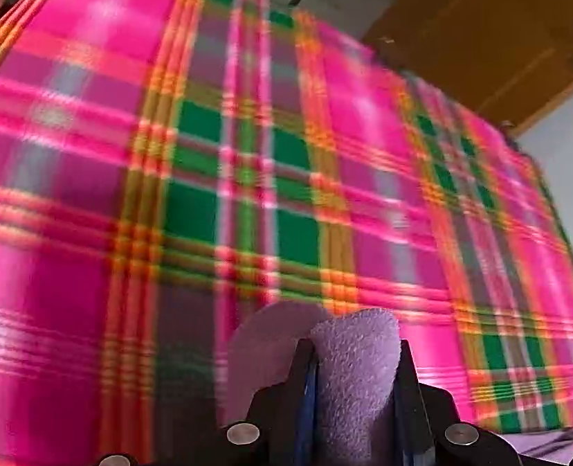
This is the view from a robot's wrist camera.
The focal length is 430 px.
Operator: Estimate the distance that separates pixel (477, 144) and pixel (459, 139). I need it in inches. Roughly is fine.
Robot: About 2 inches.
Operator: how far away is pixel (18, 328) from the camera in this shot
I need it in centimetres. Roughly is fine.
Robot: About 18 centimetres.
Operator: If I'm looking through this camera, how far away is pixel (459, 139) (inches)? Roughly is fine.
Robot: About 20 inches.
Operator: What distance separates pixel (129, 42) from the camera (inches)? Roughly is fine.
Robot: About 12 inches.
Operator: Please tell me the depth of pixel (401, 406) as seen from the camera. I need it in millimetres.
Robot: About 85 millimetres.
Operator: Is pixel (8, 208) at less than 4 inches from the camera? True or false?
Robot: False.
